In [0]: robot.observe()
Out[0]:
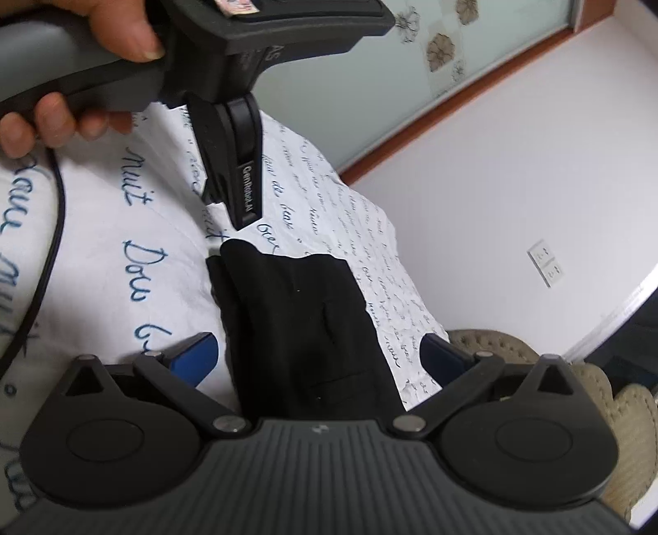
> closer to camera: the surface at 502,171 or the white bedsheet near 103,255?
The nearer to the camera, of the surface at 502,171 and the white bedsheet near 103,255, is the white bedsheet near 103,255.
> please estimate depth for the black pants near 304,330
The camera sees the black pants near 304,330 at a depth of 0.192 m.
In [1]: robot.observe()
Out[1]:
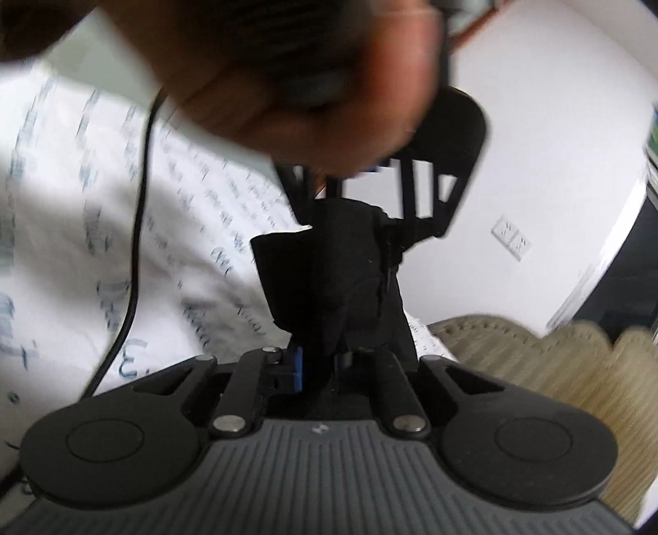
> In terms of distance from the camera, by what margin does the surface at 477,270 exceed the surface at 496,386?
The depth gap between the surface at 496,386 and the farther surface at 477,270 is 1.017 m.
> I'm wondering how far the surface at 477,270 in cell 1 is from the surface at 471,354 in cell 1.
The vector from the surface at 471,354 in cell 1 to the surface at 477,270 in cell 1 has a length of 0.324 m.
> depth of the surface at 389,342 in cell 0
The surface at 389,342 in cell 0 appears at a camera distance of 0.387 m.
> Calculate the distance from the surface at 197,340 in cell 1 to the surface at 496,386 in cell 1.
From the surface at 197,340 in cell 1 to the surface at 496,386 in cell 1 it is 0.178 m.
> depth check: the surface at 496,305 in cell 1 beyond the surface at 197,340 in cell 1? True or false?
true
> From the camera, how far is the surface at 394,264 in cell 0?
The camera is separated from the surface at 394,264 in cell 0 by 0.724 m.
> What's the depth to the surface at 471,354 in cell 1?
The depth of the surface at 471,354 in cell 1 is 1.008 m.
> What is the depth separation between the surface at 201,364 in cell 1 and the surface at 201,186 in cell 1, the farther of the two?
The depth of the surface at 201,186 in cell 1 exceeds that of the surface at 201,364 in cell 1 by 0.308 m.
